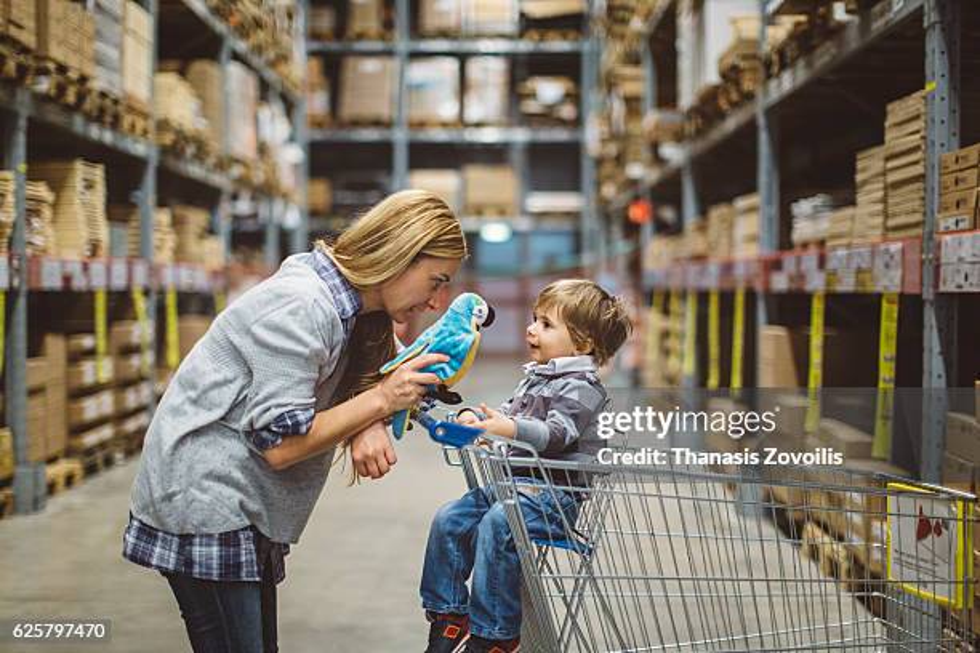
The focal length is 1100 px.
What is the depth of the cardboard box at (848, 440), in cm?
389.6
